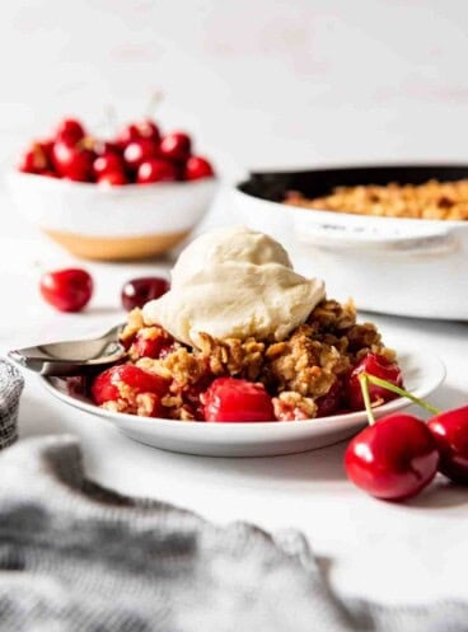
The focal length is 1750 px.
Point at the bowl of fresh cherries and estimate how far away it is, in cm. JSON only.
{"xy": [115, 190], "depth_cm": 99.7}
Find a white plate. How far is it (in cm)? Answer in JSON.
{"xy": [258, 431], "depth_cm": 65.5}
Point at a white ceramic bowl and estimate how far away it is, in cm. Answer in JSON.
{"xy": [113, 212], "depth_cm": 100.4}
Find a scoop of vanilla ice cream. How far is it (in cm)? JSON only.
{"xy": [234, 289], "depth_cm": 71.2}
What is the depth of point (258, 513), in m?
0.644
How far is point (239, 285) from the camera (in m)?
0.714
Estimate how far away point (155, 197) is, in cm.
100.6
